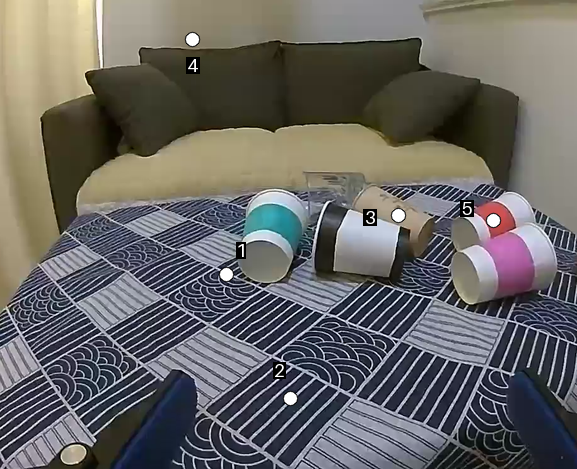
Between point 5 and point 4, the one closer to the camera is point 5.
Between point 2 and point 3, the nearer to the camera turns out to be point 2.
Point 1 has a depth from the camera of 42.3 centimetres.
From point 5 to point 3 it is 11.2 centimetres.
